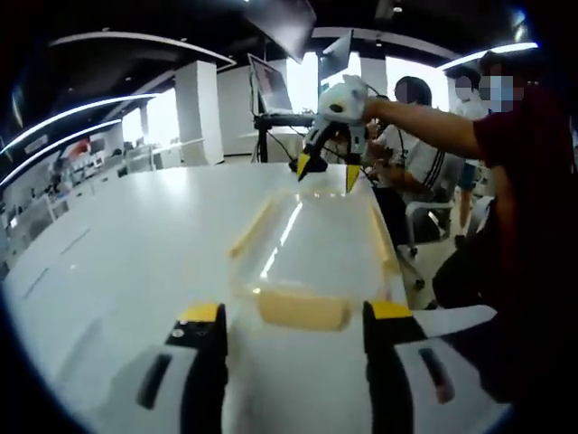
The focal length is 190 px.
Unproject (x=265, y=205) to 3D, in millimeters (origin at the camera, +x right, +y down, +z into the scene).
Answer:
(-44, -17, 308)

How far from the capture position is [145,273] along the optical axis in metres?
0.165

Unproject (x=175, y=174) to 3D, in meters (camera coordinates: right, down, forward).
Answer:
(-0.413, -0.146, 0.569)

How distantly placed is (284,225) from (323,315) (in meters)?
0.139

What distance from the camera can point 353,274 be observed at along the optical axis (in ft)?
0.543

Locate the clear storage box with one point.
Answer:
(312, 237)

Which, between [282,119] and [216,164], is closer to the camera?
[282,119]

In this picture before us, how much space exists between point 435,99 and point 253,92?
15.625 ft

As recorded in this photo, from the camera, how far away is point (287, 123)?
630mm

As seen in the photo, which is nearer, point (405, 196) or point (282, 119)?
point (282, 119)

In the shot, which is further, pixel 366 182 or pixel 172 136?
pixel 172 136

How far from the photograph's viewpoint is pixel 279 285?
16.0 centimetres

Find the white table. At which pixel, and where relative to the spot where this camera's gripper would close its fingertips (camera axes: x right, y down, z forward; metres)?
(136, 244), offset (-0.234, -0.008, 0.090)

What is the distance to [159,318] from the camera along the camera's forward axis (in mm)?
118

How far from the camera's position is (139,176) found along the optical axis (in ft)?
2.138

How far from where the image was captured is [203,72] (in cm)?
295.0

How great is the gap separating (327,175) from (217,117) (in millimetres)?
4447

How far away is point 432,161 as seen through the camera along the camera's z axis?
0.638 metres

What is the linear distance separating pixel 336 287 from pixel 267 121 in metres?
0.664
